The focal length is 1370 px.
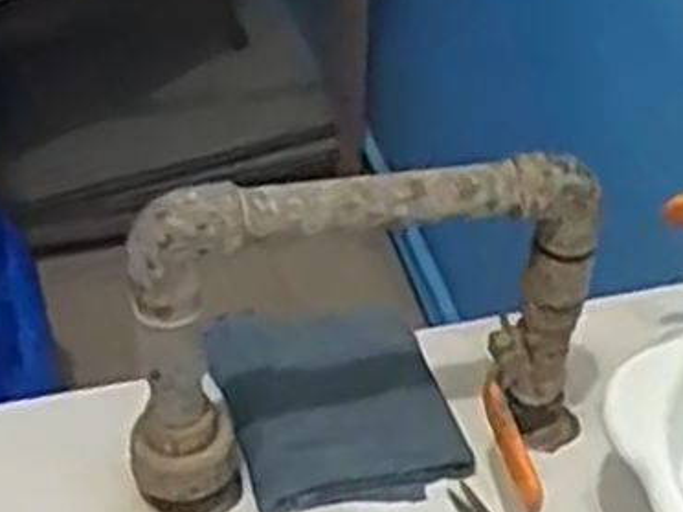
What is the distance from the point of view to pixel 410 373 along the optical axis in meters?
0.666

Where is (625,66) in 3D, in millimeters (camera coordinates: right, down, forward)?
(388, -259, 1845)

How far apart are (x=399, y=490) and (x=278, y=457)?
0.190ft

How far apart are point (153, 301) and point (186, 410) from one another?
70 mm

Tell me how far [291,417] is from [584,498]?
14.3 cm

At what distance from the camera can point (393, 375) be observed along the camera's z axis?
2.171ft

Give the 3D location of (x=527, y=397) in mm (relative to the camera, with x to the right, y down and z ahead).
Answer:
(87, 66, 635)

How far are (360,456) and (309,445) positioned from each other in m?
0.024

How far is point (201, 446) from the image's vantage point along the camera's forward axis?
1.981 feet

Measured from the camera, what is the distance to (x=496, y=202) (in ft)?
1.816

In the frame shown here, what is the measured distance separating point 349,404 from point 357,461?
3.4 cm

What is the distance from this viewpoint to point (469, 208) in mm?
555

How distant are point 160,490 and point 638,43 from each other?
134.7 centimetres

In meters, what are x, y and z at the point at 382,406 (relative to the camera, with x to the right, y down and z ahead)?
(0.020, 0.071, 0.641)

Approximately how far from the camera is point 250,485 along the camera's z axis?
0.628 meters

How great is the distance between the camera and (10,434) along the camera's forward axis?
2.224 ft

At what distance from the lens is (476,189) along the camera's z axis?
552 millimetres

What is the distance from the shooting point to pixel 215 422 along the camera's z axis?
1.998 feet
